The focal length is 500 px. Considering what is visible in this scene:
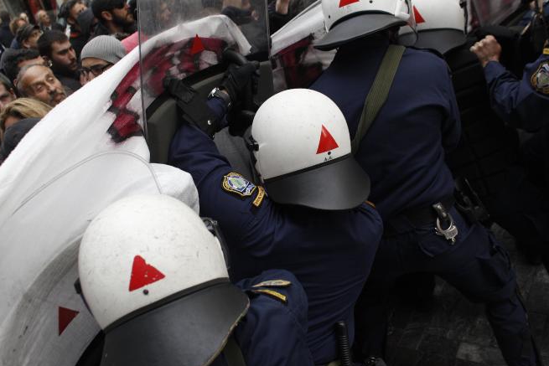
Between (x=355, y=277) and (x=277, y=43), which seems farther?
(x=277, y=43)

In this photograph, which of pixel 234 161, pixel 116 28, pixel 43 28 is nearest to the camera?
pixel 234 161

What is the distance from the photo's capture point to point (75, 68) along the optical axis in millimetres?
4289

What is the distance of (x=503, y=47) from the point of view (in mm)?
2859

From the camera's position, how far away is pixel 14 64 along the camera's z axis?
4.08 meters

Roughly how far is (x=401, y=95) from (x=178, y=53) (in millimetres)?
927

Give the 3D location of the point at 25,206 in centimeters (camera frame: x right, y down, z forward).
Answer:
(-68, 6, 136)

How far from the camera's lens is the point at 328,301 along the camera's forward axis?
1810 mm

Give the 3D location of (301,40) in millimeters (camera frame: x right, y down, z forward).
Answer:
(151, -805, 2812)

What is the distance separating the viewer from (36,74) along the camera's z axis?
3195mm

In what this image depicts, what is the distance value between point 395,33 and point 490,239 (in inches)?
42.2

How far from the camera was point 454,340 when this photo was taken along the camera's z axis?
2.84 m

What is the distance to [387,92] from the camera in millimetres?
2017

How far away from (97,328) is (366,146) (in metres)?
1.22

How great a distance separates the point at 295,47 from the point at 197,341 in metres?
2.09

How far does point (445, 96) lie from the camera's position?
2.09m

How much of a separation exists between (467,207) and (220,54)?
132 cm

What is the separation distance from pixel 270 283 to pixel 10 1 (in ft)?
50.2

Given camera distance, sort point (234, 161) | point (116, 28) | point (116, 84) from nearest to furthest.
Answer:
point (116, 84), point (234, 161), point (116, 28)

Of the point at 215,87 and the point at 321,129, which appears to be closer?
the point at 321,129

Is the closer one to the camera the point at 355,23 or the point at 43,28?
the point at 355,23

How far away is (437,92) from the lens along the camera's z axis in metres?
2.05

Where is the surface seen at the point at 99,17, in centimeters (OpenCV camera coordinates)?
(-171, -162, 483)
